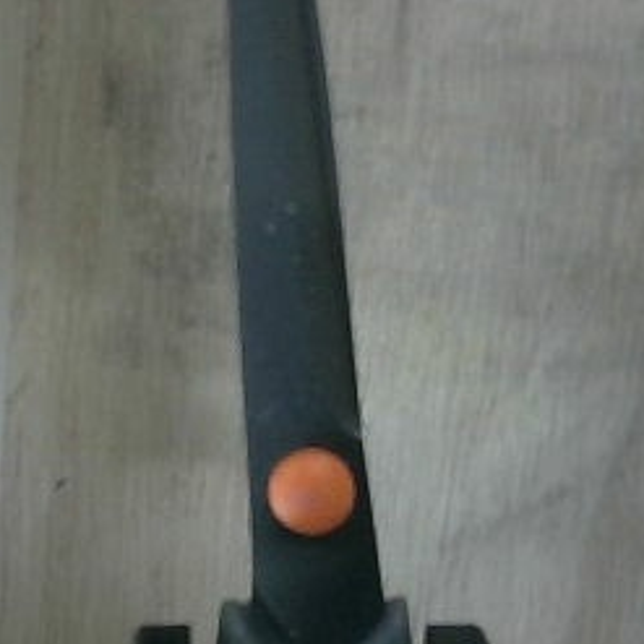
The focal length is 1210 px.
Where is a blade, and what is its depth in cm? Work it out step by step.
Pixel: (319, 585)
Opposite edges: (236, 218), (337, 207)
Span in pixels = sqrt((337 - 236)**2 + (218 - 207)**2) = 102 px
Physical span ~ 1.3 cm
Distance = focal length * physical span / span in pixels = 1210 * 1.3 / 102 = 15.4 cm
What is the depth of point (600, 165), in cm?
20.6
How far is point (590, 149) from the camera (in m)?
0.21
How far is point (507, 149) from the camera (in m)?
0.21
